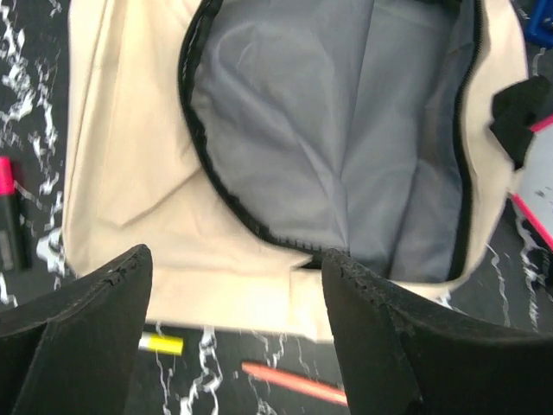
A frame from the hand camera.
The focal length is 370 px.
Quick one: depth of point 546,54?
Approx. 0.385 meters.
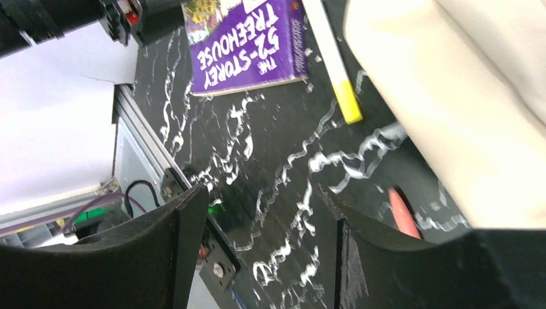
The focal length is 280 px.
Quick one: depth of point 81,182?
Approx. 0.630 meters.
